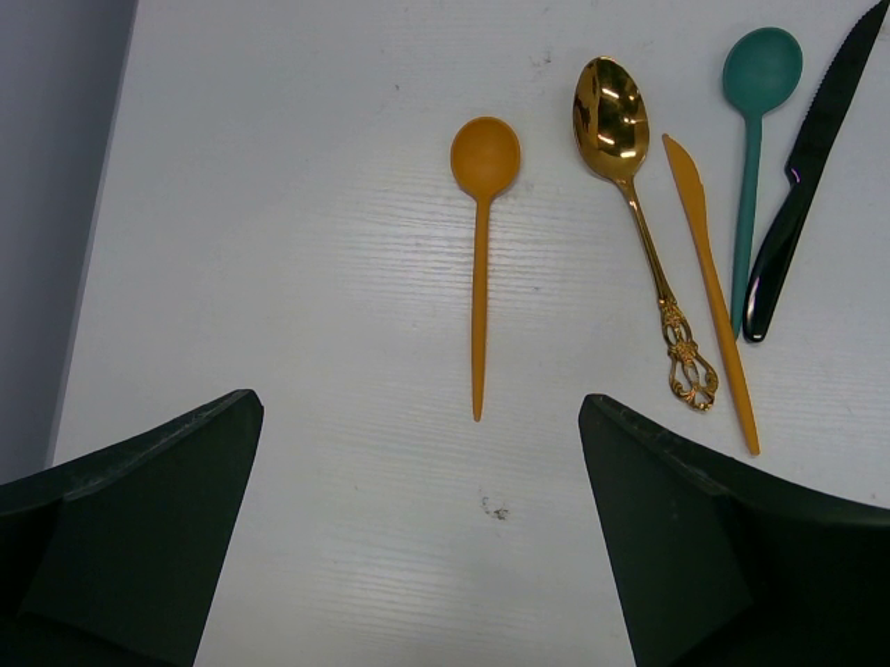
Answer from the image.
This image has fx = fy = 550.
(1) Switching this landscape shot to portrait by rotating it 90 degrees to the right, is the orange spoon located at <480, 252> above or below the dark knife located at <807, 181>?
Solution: Above
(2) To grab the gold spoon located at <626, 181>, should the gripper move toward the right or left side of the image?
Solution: Right
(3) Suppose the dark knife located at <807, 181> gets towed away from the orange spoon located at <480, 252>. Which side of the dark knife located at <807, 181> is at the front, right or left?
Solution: Right
